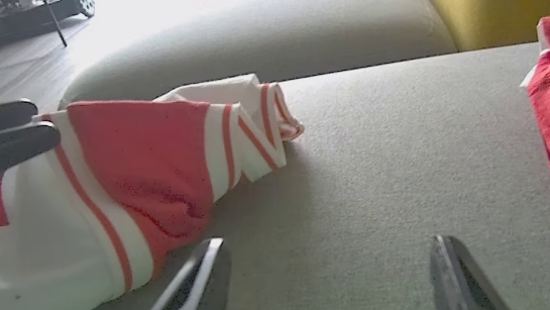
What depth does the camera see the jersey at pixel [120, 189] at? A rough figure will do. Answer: About 241 millimeters.
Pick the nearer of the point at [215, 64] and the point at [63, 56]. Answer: The point at [215, 64].
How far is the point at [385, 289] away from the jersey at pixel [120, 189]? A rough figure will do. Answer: About 129 millimeters.
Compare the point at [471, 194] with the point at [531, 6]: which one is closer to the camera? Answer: The point at [471, 194].
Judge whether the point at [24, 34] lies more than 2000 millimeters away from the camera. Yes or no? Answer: Yes.
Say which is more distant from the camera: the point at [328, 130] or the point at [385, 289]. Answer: The point at [328, 130].
